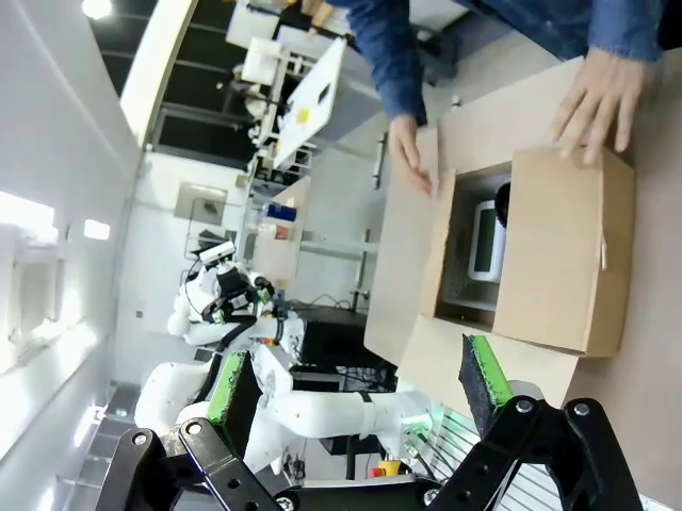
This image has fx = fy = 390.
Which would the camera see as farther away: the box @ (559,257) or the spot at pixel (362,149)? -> spot at pixel (362,149)
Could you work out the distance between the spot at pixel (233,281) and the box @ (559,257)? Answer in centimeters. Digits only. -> 64.2
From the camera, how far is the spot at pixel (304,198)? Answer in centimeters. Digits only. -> 190.0
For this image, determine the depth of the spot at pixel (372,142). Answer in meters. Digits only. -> 3.172
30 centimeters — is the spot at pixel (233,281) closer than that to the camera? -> No.
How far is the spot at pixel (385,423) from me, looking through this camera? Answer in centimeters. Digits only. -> 90.5
